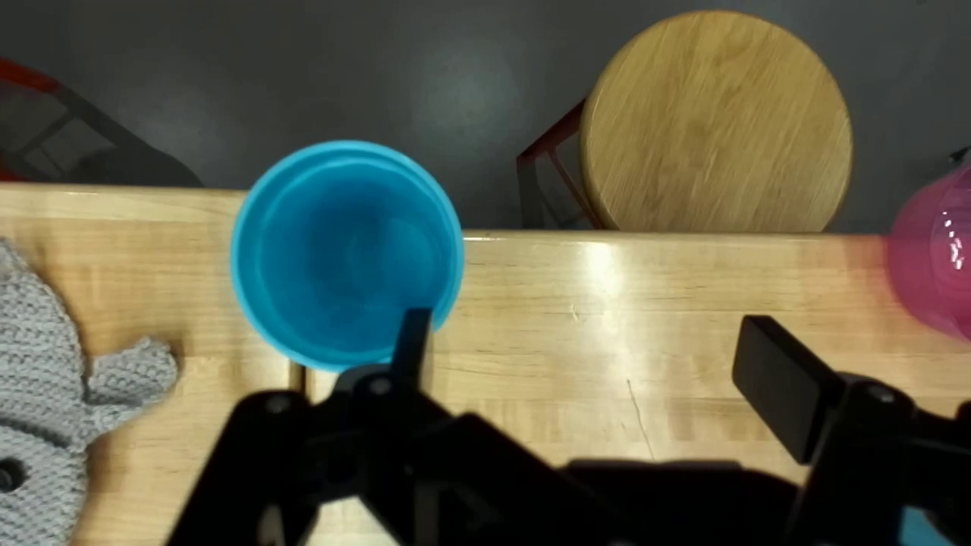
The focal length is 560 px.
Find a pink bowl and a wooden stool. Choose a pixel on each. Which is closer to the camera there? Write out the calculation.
Pink bowl: at (928, 268), depth ≈ 31.3 cm
Wooden stool: at (716, 135), depth ≈ 66.4 cm
Depths: 31.3 < 66.4
Closer to the camera: pink bowl
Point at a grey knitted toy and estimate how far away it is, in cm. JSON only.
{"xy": [58, 414], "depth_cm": 30.5}
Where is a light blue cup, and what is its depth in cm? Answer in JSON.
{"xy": [345, 255], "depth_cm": 29.2}
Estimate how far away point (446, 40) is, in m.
1.36
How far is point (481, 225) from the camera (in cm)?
134.6
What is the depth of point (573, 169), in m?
1.28
